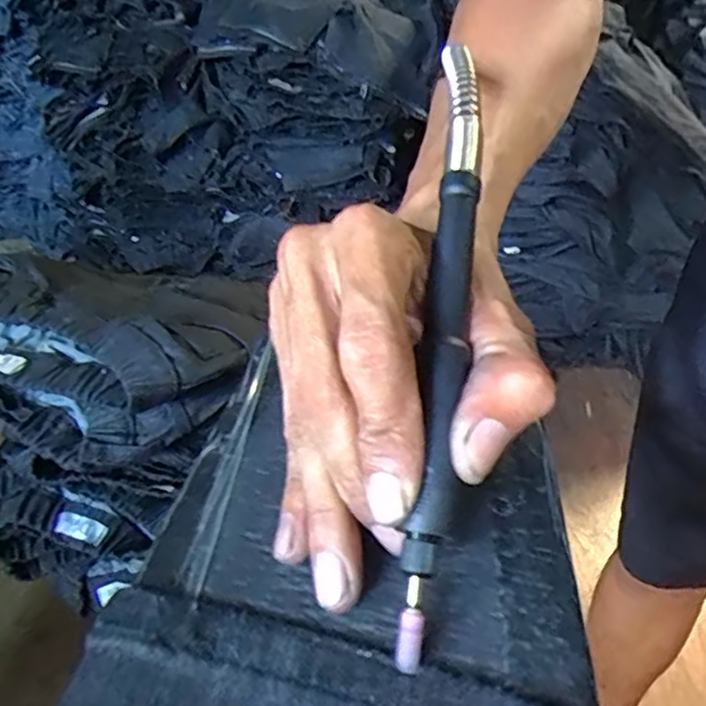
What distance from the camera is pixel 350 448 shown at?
0.601 ft

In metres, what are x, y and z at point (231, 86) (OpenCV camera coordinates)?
(-0.234, -0.511, 1.218)

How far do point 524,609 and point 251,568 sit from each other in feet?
0.275

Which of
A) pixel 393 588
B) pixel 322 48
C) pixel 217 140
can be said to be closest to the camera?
pixel 393 588

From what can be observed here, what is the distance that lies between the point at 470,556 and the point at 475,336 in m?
0.069

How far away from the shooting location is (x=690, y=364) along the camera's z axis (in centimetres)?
47.8

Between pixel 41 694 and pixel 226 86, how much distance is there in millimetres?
1093

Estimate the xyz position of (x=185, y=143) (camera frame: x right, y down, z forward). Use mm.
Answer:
(-336, -419, 1273)

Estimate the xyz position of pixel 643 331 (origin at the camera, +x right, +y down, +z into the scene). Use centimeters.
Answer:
(60.0, -4.5, 131.2)

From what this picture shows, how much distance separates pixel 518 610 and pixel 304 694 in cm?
6.7

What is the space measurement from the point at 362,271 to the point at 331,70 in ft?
3.595

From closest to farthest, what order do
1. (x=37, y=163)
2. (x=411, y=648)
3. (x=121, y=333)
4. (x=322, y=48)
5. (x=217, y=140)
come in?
(x=411, y=648) < (x=121, y=333) < (x=322, y=48) < (x=217, y=140) < (x=37, y=163)

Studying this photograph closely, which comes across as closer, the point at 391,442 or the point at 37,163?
the point at 391,442

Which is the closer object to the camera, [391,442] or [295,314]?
[391,442]

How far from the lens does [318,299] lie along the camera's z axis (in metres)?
0.196

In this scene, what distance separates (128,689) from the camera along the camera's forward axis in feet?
0.564

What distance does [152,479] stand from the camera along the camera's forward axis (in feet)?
1.926

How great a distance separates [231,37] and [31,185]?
3.085 feet

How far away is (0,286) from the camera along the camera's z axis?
23.78 inches

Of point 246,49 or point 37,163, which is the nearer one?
point 246,49

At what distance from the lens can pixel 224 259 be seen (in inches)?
60.17

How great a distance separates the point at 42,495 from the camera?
613 millimetres

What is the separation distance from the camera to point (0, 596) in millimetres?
1120
